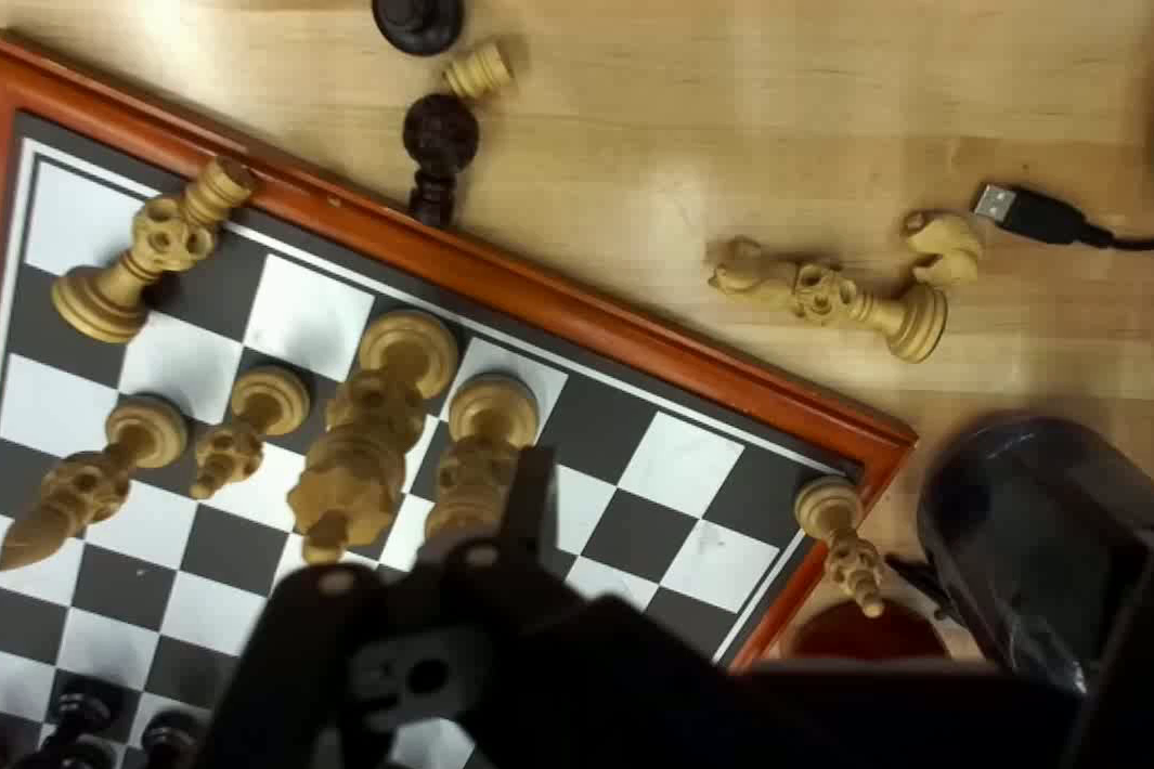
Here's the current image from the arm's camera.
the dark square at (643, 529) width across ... 4 cm
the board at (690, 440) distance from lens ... 32 cm
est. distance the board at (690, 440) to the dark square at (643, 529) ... 5 cm
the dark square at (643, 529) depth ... 34 cm
